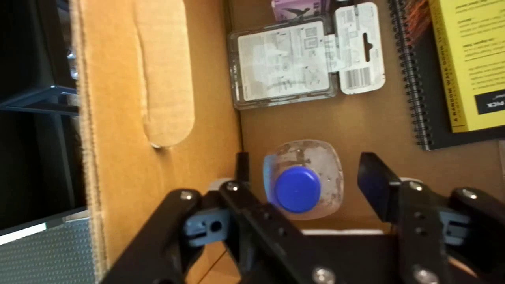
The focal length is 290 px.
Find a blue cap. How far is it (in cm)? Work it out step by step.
Location: (297, 189)
Edges: (290, 167), (305, 211)
Size in the image = √((305 - 290)² + (211 - 167)²) = 46 px
Actual size ≈ 3.0 cm
Depth = focal length × actual size / size in the image = 290 × 3.0 / 46 = 18.9 cm
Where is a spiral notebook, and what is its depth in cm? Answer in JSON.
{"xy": [414, 36], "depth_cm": 32.0}
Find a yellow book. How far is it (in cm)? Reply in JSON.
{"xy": [468, 20], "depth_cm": 28.5}
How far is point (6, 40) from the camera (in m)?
0.93
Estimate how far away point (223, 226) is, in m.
0.12
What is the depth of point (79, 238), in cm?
141.2
